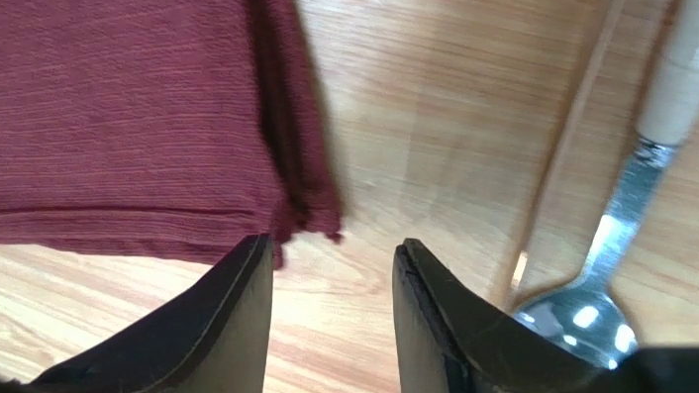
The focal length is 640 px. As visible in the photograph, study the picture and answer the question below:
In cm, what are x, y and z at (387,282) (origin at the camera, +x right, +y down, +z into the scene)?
(1.0, 2.3, 17.6)

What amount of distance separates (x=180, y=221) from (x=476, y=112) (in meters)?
0.087

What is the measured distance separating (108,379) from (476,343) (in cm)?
4.5

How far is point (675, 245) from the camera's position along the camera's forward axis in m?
0.144

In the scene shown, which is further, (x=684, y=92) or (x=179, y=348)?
(x=684, y=92)

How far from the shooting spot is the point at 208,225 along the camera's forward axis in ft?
0.569

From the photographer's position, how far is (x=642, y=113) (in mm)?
125

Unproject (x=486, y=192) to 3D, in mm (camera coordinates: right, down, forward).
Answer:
(32, -1, 151)

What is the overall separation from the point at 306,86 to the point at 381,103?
0.018 meters

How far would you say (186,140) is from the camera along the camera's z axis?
0.160 m

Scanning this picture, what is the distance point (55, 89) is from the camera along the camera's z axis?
164 mm

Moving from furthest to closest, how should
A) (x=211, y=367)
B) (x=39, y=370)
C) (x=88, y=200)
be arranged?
(x=39, y=370) > (x=88, y=200) > (x=211, y=367)

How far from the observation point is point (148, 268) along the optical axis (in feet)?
0.666

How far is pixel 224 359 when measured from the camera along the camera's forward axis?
8.5 cm

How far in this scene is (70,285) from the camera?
0.222m

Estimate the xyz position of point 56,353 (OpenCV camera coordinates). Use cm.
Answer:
(-11.5, 6.2, 24.9)

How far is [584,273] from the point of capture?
0.154 meters

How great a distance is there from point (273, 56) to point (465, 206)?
0.189 feet

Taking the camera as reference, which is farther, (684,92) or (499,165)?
(499,165)

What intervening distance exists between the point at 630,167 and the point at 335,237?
0.074 m

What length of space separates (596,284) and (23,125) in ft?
0.514

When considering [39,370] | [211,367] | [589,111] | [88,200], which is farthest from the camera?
[39,370]

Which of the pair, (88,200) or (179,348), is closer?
(179,348)
